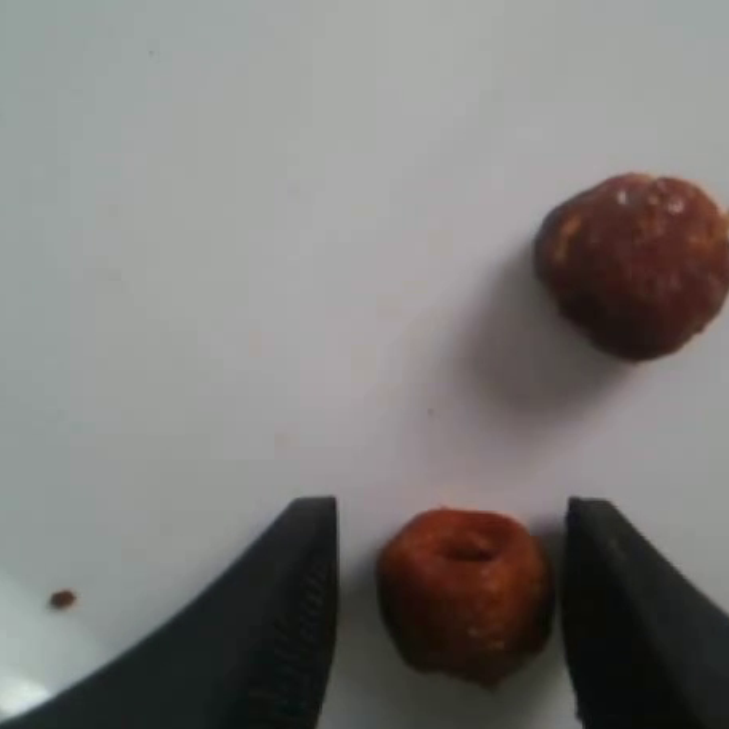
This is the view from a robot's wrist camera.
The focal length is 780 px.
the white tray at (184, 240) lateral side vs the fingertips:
left
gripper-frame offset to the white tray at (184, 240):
left 1.7 in, then up 1.7 in, then forward 0.9 in
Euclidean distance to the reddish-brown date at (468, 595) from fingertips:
0.5 in
